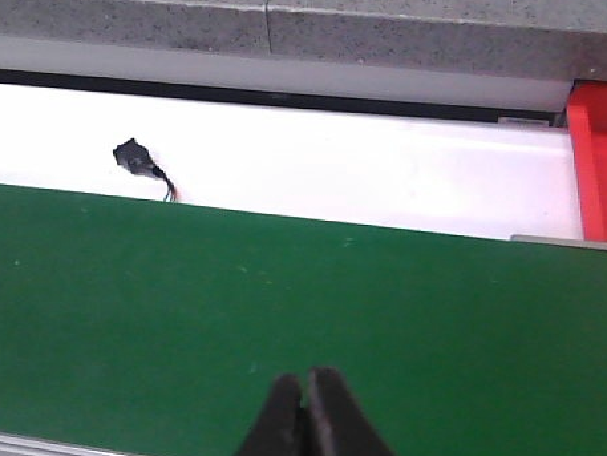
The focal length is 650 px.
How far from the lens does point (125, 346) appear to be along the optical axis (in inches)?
12.78

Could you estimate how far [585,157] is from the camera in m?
0.45

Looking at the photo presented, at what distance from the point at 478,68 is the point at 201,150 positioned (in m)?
0.21

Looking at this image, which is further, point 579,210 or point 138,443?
point 579,210

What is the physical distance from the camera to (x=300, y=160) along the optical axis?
500 millimetres

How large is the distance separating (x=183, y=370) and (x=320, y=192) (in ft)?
0.66

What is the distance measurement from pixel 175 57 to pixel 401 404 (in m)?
0.34

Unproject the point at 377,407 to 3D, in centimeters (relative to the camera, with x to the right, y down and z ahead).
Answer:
(3.4, 8.3, 30.0)

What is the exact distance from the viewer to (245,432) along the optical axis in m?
0.29

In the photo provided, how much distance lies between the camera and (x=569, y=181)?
474mm

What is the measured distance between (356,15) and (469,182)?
143 millimetres

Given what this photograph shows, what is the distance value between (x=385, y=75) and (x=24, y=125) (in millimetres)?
294

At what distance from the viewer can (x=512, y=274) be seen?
1.122 ft

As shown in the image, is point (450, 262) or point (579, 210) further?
point (579, 210)

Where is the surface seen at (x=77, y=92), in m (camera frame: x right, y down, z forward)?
(-0.192, -0.115, 0.561)

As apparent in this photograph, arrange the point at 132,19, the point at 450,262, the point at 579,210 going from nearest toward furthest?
the point at 450,262
the point at 579,210
the point at 132,19

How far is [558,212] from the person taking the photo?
0.46m

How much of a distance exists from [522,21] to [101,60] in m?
0.33

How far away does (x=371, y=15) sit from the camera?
45.3 centimetres

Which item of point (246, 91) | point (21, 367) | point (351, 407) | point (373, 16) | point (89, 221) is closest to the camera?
point (351, 407)

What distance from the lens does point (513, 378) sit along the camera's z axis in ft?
1.01

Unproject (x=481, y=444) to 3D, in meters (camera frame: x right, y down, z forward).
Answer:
(0.078, 0.095, 0.288)

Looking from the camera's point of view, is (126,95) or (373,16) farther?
(126,95)
